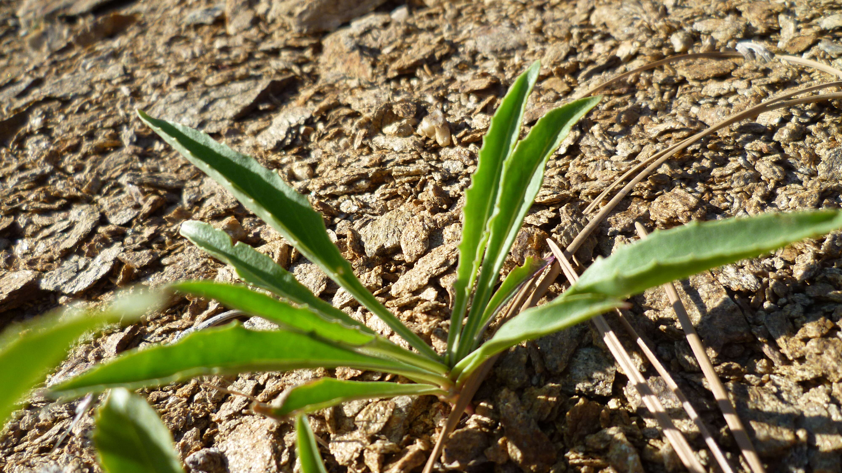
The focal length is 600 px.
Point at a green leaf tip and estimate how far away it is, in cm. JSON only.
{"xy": [277, 212], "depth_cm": 10.7}
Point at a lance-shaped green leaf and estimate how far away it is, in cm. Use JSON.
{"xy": [228, 360], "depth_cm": 7.9}
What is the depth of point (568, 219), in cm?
13.1
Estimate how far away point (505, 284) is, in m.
0.109
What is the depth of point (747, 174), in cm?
13.3
